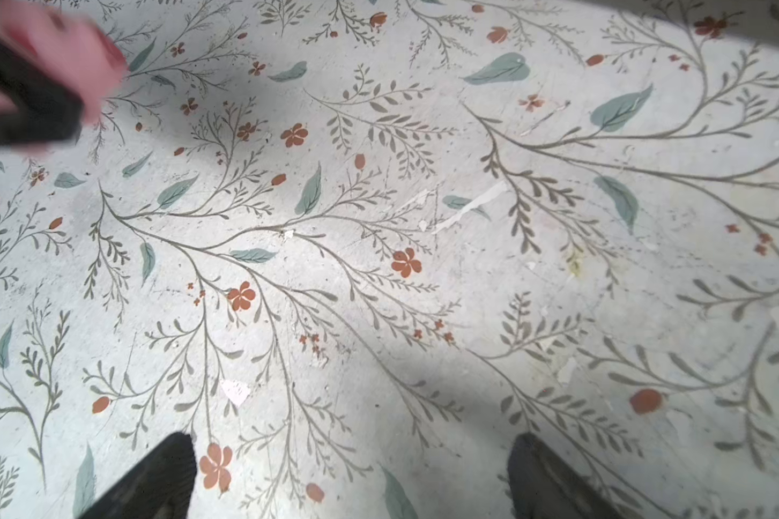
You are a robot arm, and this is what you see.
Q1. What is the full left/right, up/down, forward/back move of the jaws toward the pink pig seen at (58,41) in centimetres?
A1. 8.1 left, 9.0 up, 5.5 forward

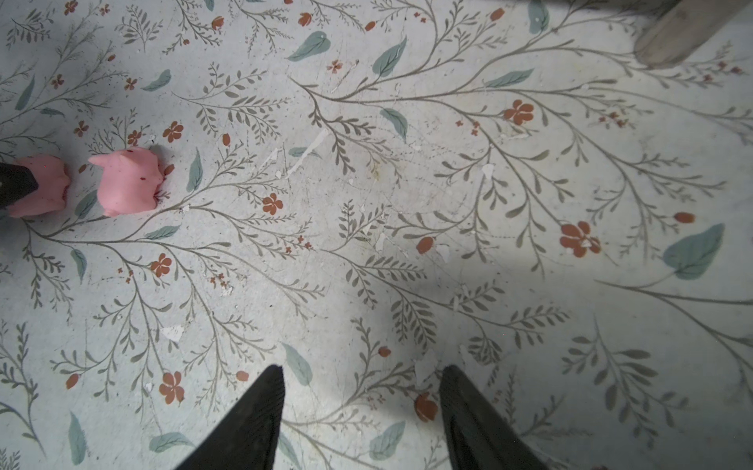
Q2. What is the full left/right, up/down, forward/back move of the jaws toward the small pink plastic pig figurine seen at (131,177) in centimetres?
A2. 15.0 left, 3.7 up, 11.0 forward

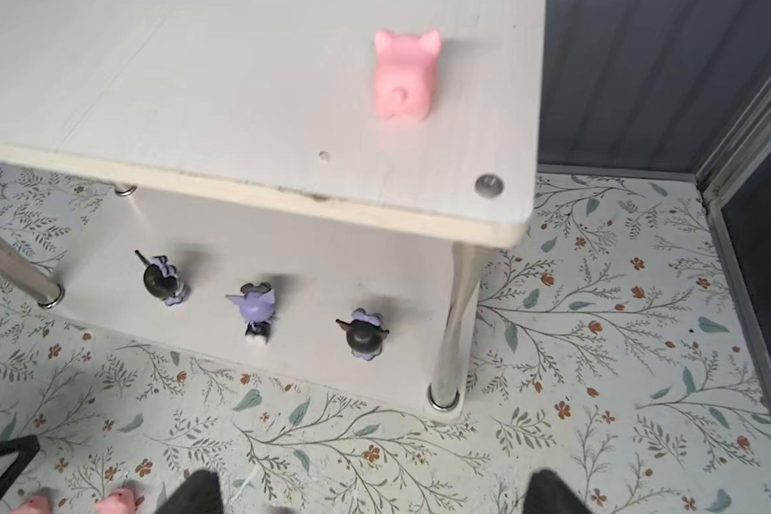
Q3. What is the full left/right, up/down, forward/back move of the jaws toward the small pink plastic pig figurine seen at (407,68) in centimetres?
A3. 1.8 right, 6.2 up, 15.1 forward

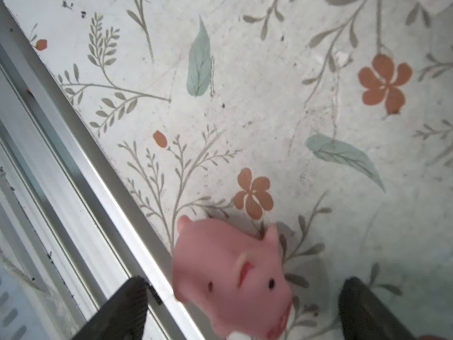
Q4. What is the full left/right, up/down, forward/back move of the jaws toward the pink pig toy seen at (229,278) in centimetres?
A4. 0.3 left, 0.9 up, 0.2 back

